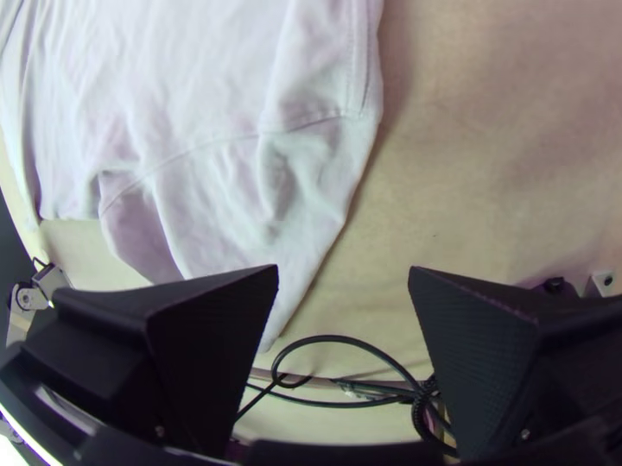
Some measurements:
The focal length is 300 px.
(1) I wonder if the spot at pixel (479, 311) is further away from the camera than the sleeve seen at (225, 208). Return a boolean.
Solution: false
